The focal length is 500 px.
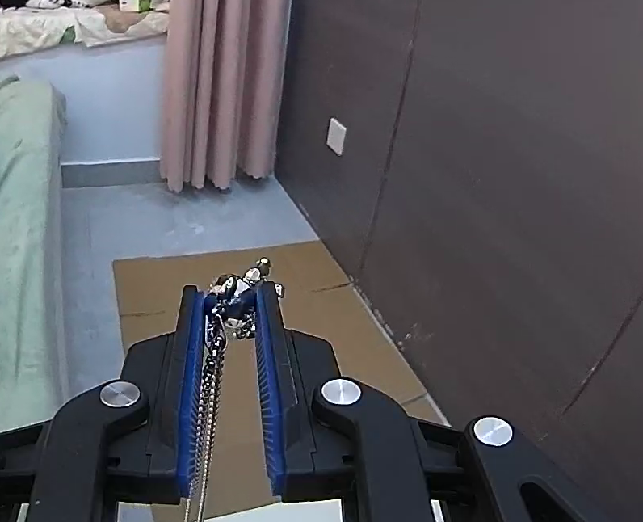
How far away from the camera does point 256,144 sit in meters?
1.787

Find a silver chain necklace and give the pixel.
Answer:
(201, 432)

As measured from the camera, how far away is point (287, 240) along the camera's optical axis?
167.8 cm

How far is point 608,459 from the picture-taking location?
2.440 ft

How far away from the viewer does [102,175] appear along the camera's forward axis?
1.705 m

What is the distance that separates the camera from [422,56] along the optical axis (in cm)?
108.9

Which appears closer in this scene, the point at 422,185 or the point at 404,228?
the point at 422,185

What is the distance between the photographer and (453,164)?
106.5 cm

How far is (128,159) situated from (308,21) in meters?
0.842

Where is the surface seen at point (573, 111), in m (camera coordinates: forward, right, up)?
(0.760, 0.450, 0.232)

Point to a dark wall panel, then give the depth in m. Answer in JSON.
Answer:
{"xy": [589, 141], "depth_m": 0.742}

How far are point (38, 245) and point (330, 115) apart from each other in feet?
3.373

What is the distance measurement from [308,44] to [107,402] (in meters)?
1.675

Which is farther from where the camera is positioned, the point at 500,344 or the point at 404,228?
the point at 404,228

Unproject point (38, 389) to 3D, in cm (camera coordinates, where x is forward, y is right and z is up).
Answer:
(54.2, -34.5, -17.7)

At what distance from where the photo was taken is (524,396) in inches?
36.87

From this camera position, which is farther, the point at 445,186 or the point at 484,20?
the point at 445,186

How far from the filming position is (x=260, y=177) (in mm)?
1871

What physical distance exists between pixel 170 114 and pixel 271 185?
1.768 feet
